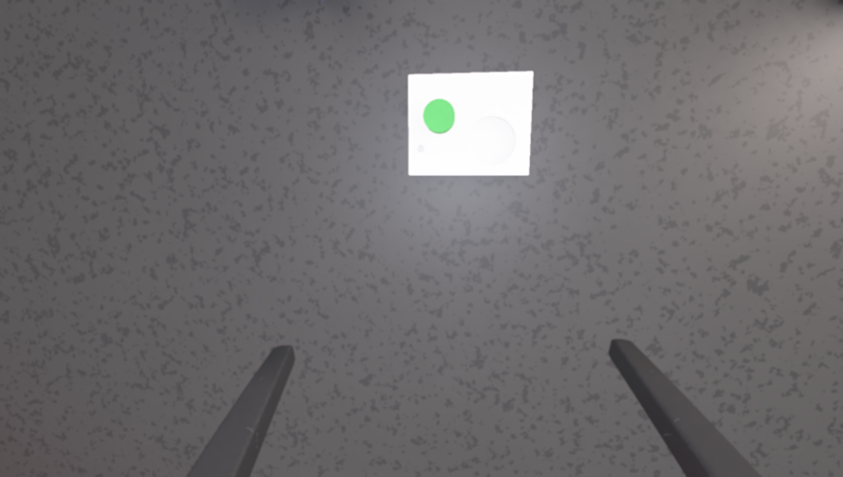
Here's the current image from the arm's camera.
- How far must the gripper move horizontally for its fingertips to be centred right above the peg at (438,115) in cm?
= 9.1
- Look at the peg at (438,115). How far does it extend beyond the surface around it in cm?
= 1.4
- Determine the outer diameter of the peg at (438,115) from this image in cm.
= 2.1
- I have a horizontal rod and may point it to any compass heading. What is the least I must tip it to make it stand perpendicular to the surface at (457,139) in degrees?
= 90
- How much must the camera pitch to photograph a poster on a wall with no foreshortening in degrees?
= 79
